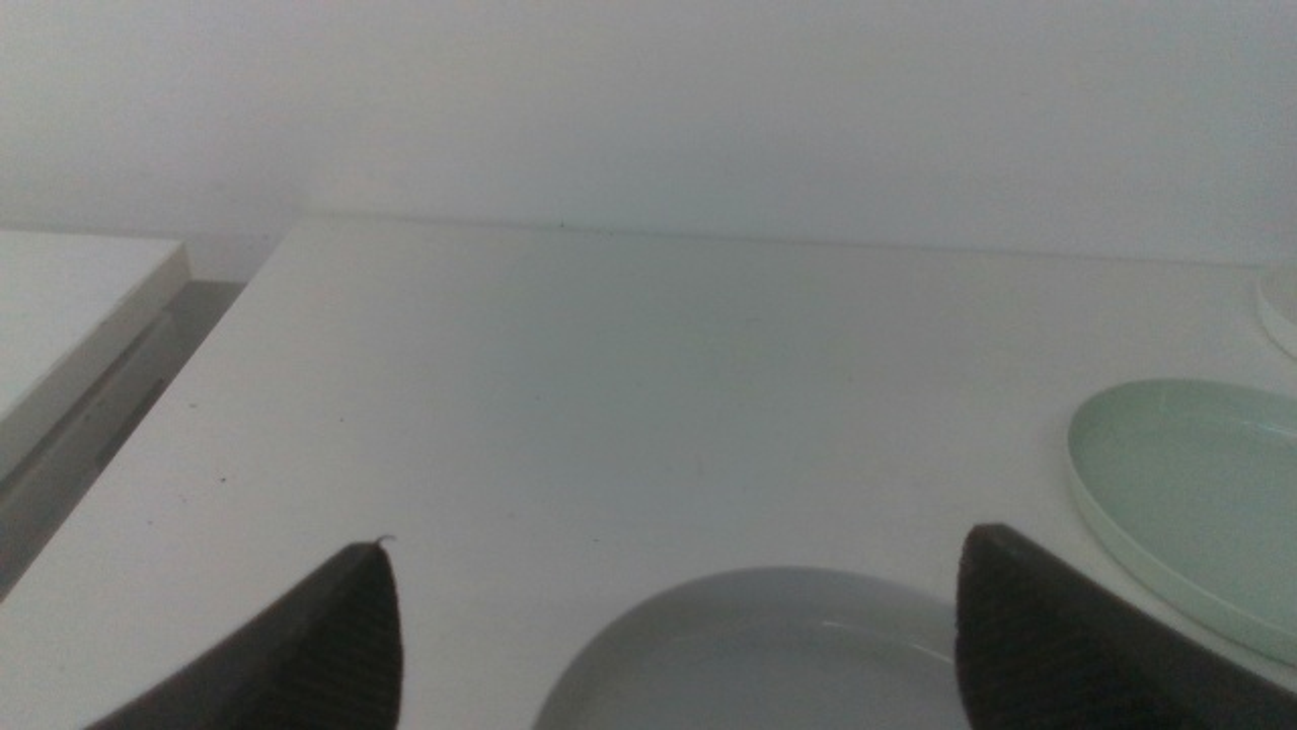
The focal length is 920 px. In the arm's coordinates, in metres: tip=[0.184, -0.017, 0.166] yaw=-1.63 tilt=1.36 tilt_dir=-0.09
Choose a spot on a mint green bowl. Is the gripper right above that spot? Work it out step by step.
Mint green bowl: pixel (1182, 445)
Where the gripper would land: below the image
Gap right in the image: about 0.276 m
Gap up in the image: about 0.271 m
Image right, in the arm's axes = (cos(yaw), sin(yaw)) = (cos(-1.63), sin(-1.63)) = (-0.059, -0.998)
Image up, in the arm's axes = (-sin(yaw), cos(yaw)) = (0.998, -0.059)
Move = gap right * image right + gap up * image up = 0.276 * (-0.059, -0.998) + 0.271 * (0.998, -0.059) = (0.254, -0.291) m
New position = tip + move = (0.184, -0.017) + (0.254, -0.291) = (0.438, -0.308) m
Distance to move = sqrt(0.254^2 + (-0.291)^2) = 0.386 m
Lined up (within 0.02 m)? 0.386 >= 0.02, so no
